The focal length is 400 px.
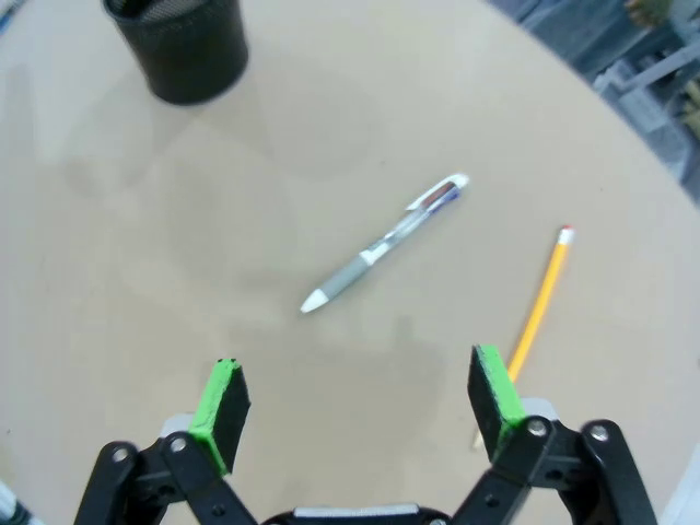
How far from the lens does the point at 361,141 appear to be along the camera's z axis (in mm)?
266

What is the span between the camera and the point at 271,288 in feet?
0.814

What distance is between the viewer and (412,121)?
0.273 m

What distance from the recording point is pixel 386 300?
10.17 inches

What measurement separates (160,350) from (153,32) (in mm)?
193

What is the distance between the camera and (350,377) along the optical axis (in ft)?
0.821

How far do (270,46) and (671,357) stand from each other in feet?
1.500

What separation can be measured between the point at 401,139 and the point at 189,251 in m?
0.165

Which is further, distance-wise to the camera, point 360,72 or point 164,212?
point 360,72

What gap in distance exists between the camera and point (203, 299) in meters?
0.241

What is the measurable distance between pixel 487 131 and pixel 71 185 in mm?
315

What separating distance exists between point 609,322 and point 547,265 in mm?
84

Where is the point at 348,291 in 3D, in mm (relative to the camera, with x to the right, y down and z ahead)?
(-2, 13, 255)

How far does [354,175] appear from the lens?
0.263 meters

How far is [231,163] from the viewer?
25.2 cm

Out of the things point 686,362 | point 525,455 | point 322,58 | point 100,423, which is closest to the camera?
point 525,455

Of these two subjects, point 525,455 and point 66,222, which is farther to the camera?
point 66,222

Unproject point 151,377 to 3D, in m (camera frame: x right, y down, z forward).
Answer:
(-0.130, 0.070, 0.231)

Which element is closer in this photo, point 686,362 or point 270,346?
point 270,346

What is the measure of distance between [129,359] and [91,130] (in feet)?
0.556

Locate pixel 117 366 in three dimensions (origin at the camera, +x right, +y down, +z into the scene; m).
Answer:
(-0.156, 0.064, 0.228)

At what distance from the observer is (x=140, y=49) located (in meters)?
0.186

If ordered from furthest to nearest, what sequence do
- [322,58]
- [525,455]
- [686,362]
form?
[686,362] → [322,58] → [525,455]
